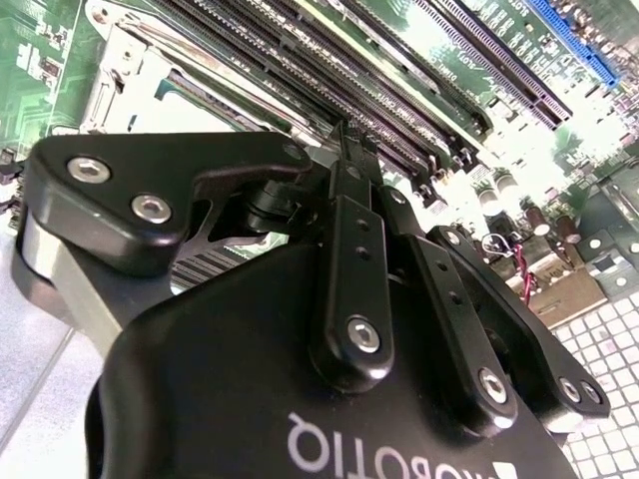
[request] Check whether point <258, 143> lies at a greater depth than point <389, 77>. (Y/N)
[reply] N
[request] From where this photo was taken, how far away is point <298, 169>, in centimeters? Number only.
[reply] 11.6
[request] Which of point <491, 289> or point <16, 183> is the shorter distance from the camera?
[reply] point <491, 289>
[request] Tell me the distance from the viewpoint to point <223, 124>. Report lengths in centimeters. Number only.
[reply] 14.8
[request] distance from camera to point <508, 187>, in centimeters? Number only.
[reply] 15.9
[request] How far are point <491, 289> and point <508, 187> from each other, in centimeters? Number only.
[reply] 6.3
